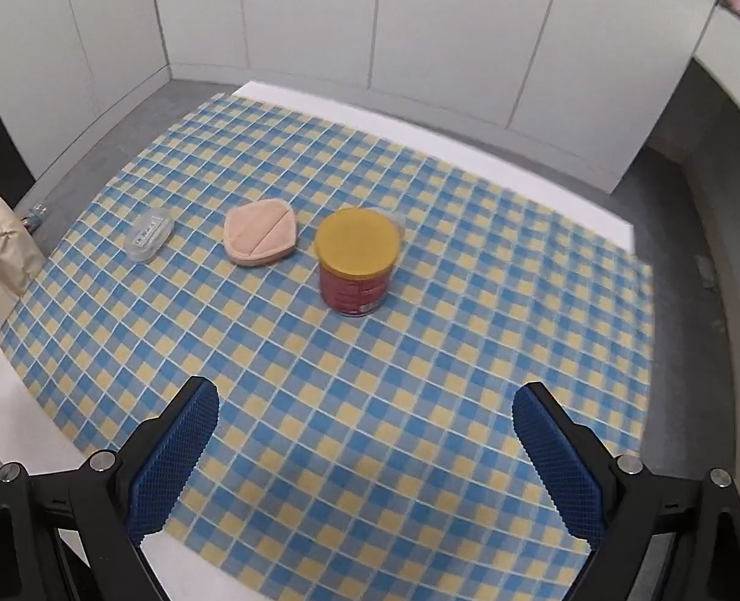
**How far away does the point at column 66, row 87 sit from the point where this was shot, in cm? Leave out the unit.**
77.8

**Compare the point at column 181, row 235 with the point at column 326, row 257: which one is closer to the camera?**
point at column 326, row 257

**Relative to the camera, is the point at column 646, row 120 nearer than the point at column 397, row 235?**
Nope

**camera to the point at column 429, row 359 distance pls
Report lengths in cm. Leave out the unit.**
27.6

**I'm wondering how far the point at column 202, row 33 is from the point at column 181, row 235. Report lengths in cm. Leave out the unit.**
125.7

